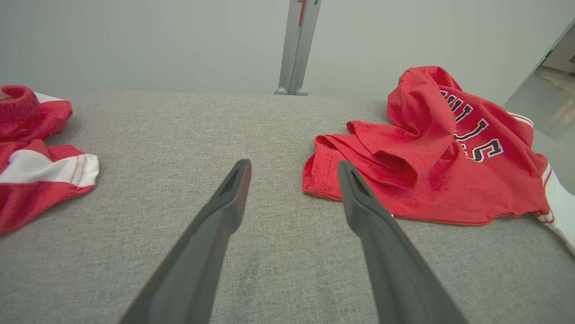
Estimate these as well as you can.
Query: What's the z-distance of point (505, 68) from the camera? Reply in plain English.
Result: Maybe 78.2 centimetres.
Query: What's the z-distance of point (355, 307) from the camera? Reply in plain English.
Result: 14.3 centimetres, roughly.
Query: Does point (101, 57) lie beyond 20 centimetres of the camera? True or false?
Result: true
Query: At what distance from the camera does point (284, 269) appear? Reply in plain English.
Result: Approximately 15.2 centimetres.
